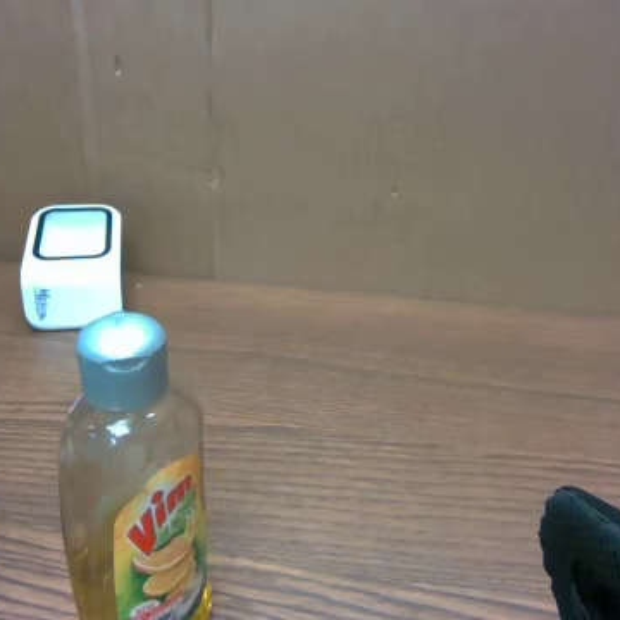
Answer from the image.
the depth move for the white barcode scanner to reach the bottle, relative to the camera, is closer
Vertical direction of the white barcode scanner from the bottle in the frame: up
To bring the bottle to the horizontal middle of the image, push it to the right.
